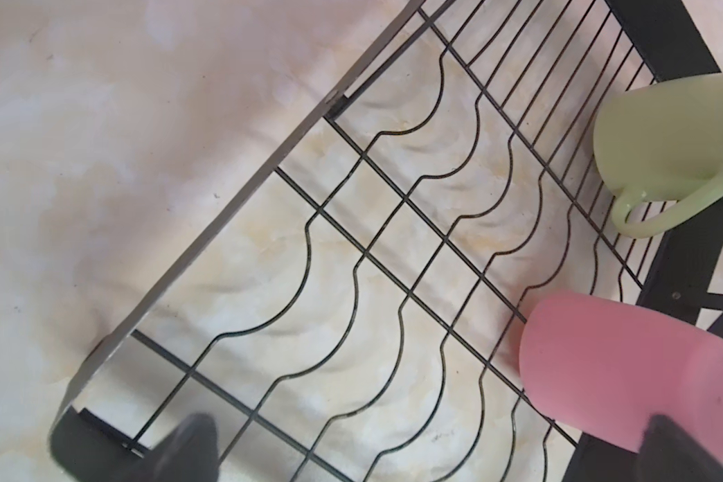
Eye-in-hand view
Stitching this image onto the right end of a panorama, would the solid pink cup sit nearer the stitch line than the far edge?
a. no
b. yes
a

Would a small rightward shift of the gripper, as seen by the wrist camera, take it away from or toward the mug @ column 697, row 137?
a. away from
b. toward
b

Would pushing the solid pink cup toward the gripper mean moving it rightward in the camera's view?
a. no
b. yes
a

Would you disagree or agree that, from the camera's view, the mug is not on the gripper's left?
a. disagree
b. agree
b

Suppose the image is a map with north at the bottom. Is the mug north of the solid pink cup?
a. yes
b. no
b

